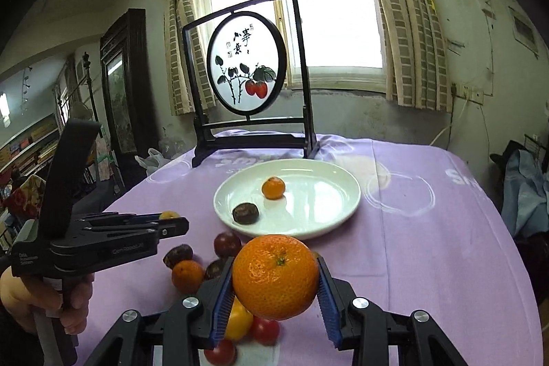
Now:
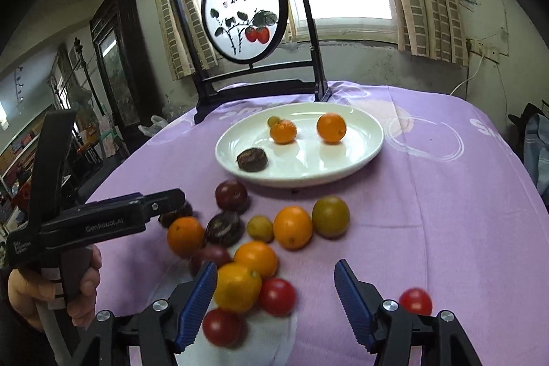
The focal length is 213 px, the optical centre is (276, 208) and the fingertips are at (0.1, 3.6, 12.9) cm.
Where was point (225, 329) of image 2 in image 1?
[222, 352]
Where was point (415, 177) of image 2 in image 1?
[386, 232]
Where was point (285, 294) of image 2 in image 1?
[271, 327]
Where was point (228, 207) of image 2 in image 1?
[225, 255]
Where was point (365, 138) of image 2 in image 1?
[344, 197]
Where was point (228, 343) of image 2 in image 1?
[224, 363]
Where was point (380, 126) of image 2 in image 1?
[359, 186]
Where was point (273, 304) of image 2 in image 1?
[262, 334]
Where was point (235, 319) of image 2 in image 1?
[230, 345]
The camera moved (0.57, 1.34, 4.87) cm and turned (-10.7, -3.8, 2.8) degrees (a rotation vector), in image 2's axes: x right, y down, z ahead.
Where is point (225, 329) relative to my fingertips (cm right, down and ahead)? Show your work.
Match in image 1: (222, 352)
Lens distortion: too large to triangulate
Depth: about 13.4 cm
Right of the camera: about -3.7 cm
Down from the camera: about 8.8 cm
From the fingertips = (right, down, depth) - fingertips = (-3.7, 8.8, 13.4) - (0.1, 3.6, 12.9) = (-3.8, 5.2, 0.5) cm
Between the fingers? no
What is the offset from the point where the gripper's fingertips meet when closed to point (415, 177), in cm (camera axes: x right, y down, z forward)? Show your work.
Match in image 1: (386, 232)
Lens distortion: too large to triangulate
Depth: about 22.7 cm
Right of the camera: about 17.8 cm
Down from the camera: about -4.0 cm
From the fingertips = (right, down, depth) - fingertips = (17.8, -4.0, 22.7) - (0.1, 3.6, 12.9) = (17.7, -7.6, 9.8) cm
Between the fingers? no
